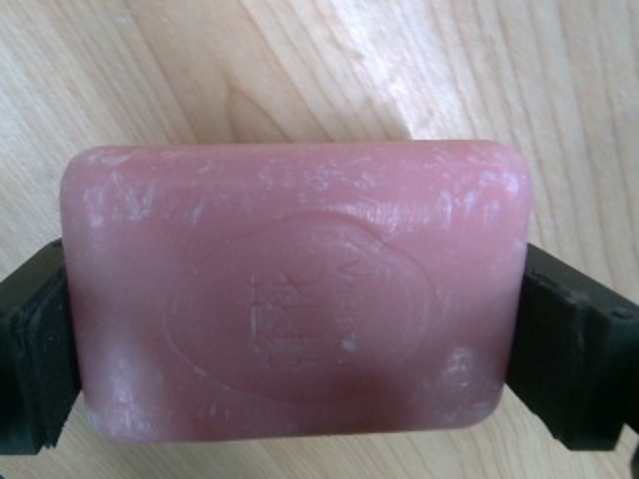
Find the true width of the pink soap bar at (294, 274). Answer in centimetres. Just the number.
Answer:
4.7
